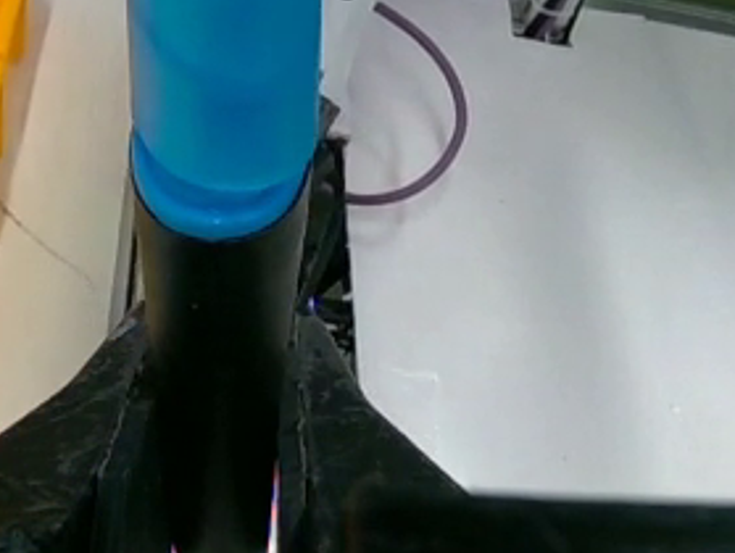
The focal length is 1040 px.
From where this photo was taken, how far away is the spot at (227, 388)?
4.2 inches.

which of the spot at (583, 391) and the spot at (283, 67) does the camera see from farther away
The spot at (583, 391).

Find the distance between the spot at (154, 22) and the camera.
2.9 inches.

